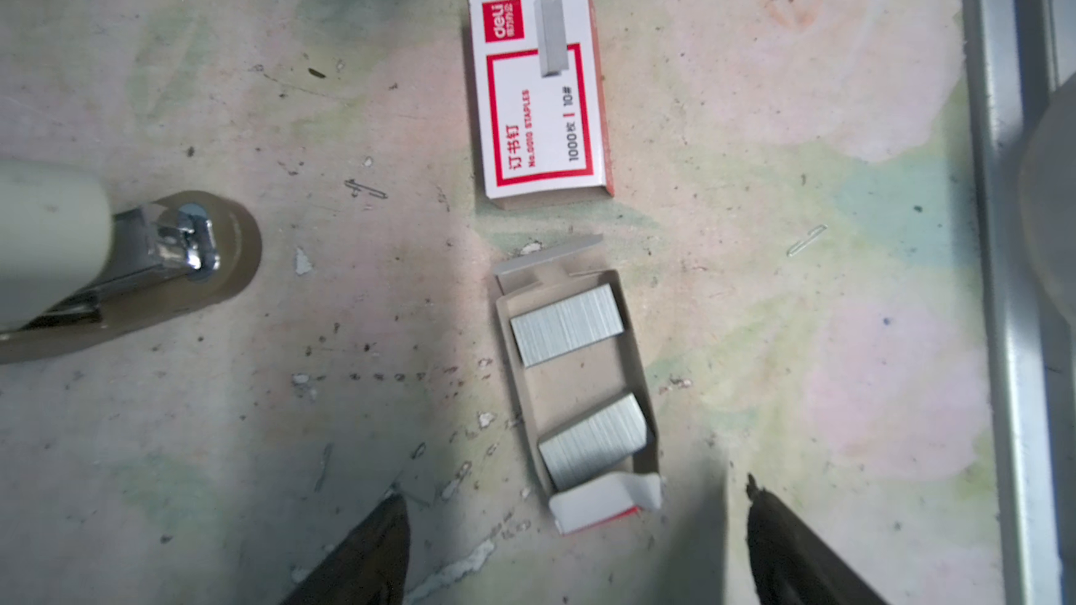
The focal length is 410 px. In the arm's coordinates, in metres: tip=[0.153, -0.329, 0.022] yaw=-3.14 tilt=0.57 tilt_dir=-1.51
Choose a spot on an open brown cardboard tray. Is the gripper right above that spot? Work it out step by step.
Open brown cardboard tray: at (574, 375)
Spot straight below the gripper: (572, 509)
Gap right in the picture ≈ 0.000 m
Gap up in the picture ≈ 0.026 m
Picture right, in the arm's axes = (cos(yaw), sin(yaw)) = (cos(-3.14), sin(-3.14)) = (-1.000, -0.002)
Picture up, in the arm's axes = (-sin(yaw), cos(yaw)) = (0.002, -1.000)
Move = gap right × picture right + gap up × picture up = 0.000 × (-1.000, -0.002) + 0.026 × (0.002, -1.000) = (0.000, -0.026) m
Goal = tip + move = (0.153, -0.329) + (0.000, -0.026) = (0.153, -0.355) m
Length of the move = √(0.000² + (-0.026)²) = 0.026 m
Lined up (within 0.02 m)? 0.026 ≥ 0.02, so no
